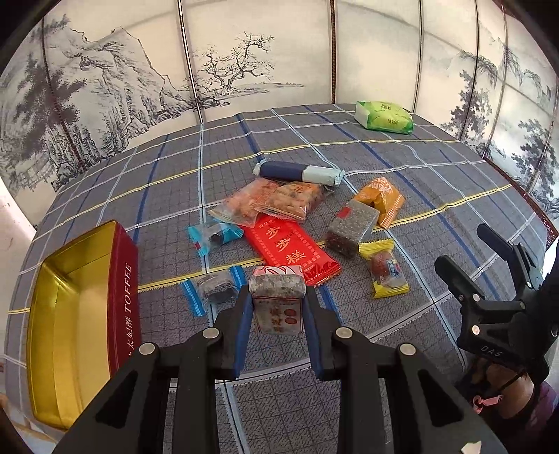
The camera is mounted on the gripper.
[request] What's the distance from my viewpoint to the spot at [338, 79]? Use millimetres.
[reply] Maybe 627 millimeters.
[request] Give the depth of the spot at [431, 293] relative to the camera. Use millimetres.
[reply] Roughly 175 millimeters.
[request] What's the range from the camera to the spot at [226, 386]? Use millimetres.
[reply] The depth is 139 millimeters.
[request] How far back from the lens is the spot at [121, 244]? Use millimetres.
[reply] 194 millimeters or so.
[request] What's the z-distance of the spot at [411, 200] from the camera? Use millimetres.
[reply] 266 millimeters from the camera.
